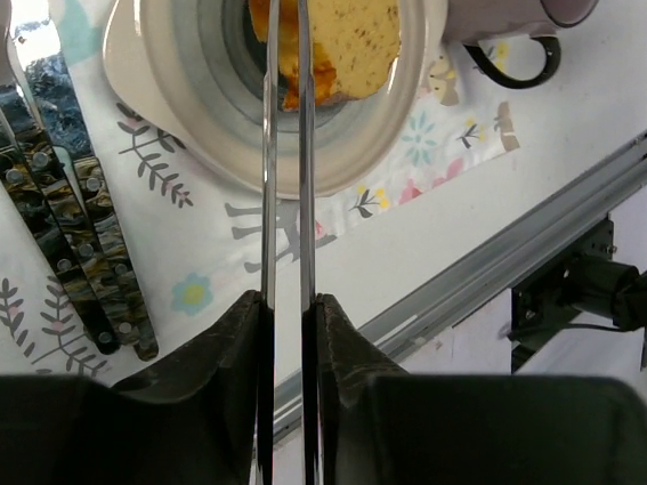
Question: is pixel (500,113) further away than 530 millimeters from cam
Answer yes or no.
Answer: No.

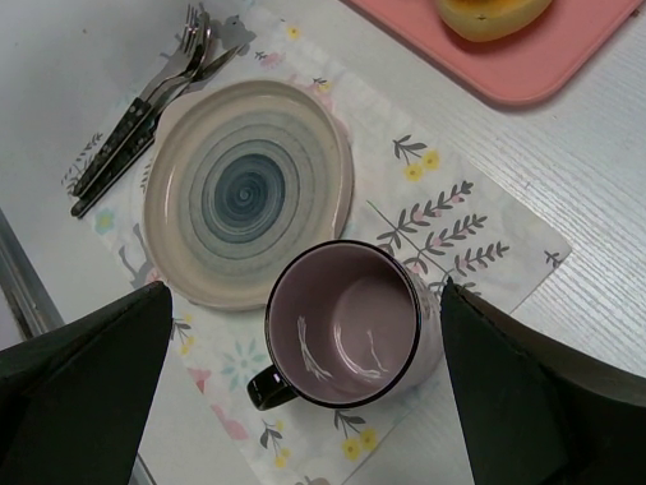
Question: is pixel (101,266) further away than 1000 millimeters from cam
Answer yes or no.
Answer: No.

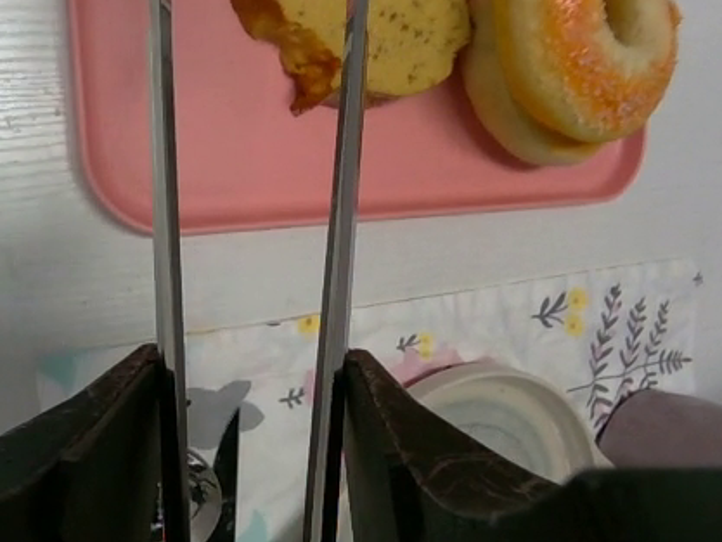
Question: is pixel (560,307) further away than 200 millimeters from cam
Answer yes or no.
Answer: Yes.

